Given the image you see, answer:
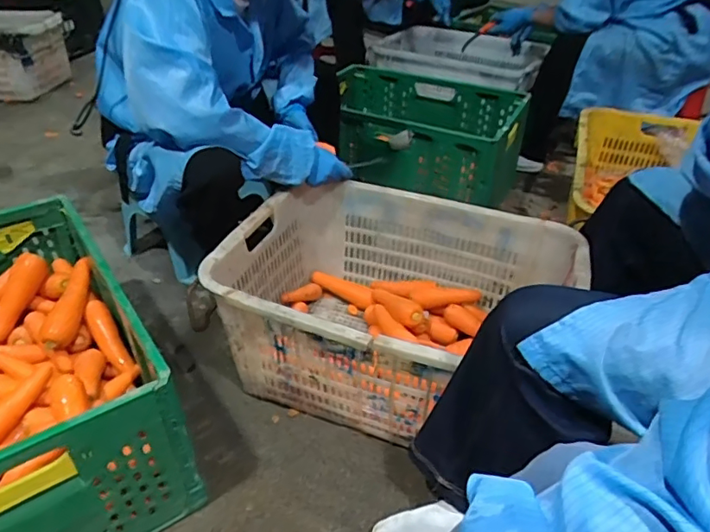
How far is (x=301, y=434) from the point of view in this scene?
0.959 m

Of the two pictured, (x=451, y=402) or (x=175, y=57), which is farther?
(x=175, y=57)

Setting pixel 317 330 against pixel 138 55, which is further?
pixel 138 55

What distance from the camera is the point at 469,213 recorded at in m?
1.071

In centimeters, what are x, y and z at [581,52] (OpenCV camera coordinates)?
(68.9, -65.0, 163.2)

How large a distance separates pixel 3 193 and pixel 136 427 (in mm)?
1313

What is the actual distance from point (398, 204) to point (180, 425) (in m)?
0.612

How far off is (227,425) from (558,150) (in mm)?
1526

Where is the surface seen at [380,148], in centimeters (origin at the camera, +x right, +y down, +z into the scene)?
(7.3, -33.5, 153.8)

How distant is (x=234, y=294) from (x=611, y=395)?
53.2 cm

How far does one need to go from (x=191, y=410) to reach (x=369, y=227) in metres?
0.520

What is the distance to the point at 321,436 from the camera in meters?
0.960

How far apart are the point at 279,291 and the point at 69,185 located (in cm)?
93.7

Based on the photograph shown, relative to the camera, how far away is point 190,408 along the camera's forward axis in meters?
1.014

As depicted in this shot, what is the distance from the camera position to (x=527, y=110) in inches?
62.21

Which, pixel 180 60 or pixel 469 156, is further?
pixel 469 156

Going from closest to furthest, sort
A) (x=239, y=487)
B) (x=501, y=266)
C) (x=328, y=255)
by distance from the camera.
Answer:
(x=239, y=487) < (x=501, y=266) < (x=328, y=255)

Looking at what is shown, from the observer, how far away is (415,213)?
1.115 meters

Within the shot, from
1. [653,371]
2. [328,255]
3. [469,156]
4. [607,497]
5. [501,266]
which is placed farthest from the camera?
[469,156]

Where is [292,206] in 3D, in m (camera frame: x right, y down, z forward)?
(-0.133, -0.126, 1.144)

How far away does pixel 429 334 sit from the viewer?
1.129 metres

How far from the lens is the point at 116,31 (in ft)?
3.334

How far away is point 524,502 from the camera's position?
0.326m
